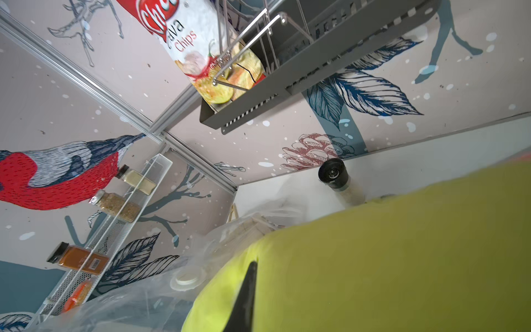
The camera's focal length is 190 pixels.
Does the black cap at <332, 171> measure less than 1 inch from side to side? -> Nope.
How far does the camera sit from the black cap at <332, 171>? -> 16.8 inches.
